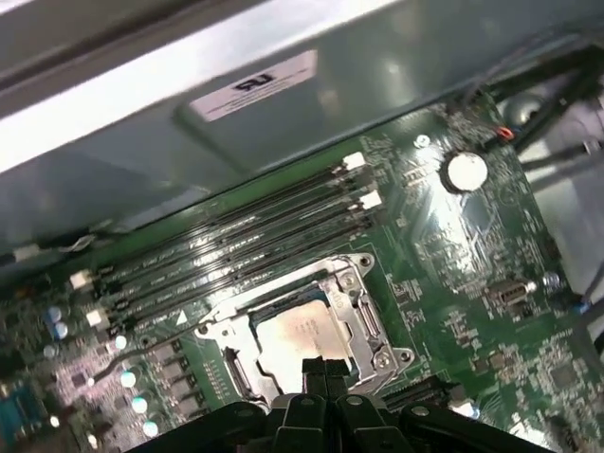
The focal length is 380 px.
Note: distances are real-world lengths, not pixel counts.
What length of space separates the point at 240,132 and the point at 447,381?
0.565 feet

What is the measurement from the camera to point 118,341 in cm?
19.5

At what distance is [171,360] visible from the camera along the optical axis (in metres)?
0.201

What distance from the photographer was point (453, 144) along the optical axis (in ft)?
0.654

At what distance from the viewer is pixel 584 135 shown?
21.5 centimetres

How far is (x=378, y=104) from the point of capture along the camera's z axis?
0.537 ft

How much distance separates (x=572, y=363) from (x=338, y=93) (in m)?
0.197

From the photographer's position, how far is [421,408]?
0.108 meters

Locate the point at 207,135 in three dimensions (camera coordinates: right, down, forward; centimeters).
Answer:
(-2.7, -2.6, 10.8)

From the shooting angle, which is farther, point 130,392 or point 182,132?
point 130,392

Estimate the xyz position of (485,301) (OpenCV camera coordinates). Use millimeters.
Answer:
(100, 41, 201)

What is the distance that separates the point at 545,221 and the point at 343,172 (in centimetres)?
12.3

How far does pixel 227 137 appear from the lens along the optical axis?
0.388 ft

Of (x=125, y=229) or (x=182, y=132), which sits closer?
(x=182, y=132)

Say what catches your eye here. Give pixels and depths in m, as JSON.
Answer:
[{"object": "cpu", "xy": [301, 333], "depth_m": 0.194}]

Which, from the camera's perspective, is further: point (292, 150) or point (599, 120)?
point (599, 120)

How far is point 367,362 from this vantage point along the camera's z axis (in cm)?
19.5

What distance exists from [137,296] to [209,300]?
1.50 inches
